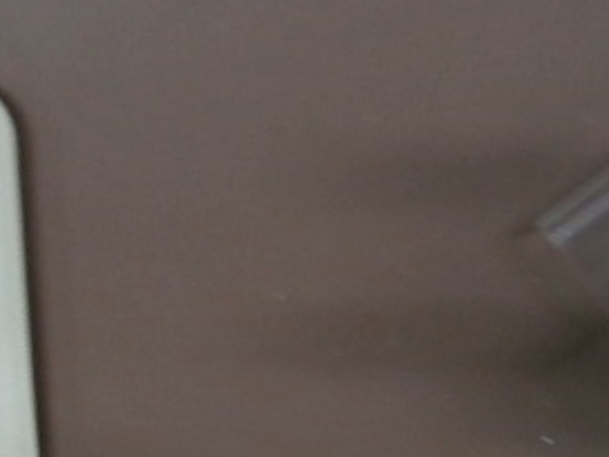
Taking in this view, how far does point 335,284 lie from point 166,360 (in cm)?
10.5

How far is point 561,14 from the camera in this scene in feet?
1.424

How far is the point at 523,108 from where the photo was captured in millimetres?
445

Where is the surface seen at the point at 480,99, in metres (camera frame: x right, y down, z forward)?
(0.090, -0.066, 0.444)

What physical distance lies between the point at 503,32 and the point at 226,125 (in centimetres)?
14.8

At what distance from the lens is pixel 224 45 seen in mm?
438

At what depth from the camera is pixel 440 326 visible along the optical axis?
18.72 inches

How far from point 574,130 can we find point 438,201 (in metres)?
0.078

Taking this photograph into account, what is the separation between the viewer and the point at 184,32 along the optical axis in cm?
43.6

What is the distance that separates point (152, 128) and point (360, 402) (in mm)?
191

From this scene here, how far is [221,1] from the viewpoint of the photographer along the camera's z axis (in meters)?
0.432

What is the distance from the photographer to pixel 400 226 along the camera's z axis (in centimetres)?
46.2

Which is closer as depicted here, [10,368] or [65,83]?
[65,83]

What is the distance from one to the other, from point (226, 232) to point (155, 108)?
0.249 ft

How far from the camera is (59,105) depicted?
17.51 inches

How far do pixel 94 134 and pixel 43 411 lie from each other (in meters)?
0.165

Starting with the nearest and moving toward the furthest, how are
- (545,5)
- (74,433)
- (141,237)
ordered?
(545,5) → (141,237) → (74,433)

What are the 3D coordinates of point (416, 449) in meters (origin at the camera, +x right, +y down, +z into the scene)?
(0.064, 0.127, 0.495)

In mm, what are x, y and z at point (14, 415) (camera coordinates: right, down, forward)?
(-166, 108, 486)

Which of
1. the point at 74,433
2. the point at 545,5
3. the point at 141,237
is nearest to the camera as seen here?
the point at 545,5

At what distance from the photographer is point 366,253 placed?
0.465m

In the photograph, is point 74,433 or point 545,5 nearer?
point 545,5
